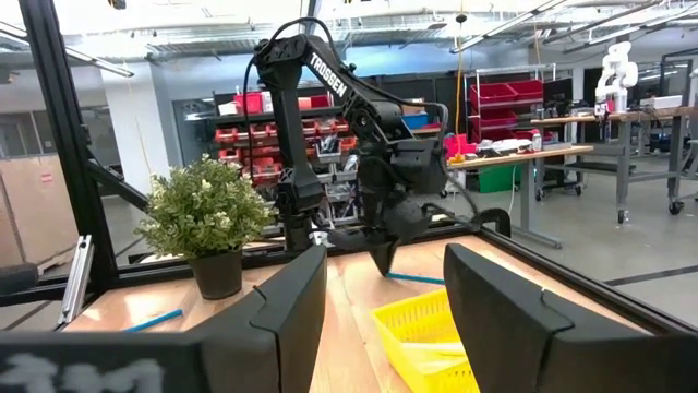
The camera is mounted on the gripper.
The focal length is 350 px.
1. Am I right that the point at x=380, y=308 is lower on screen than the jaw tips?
Yes.
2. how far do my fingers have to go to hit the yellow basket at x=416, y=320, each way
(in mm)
60 mm right, then 205 mm down, then 217 mm forward.
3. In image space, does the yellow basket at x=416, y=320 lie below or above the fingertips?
Below.
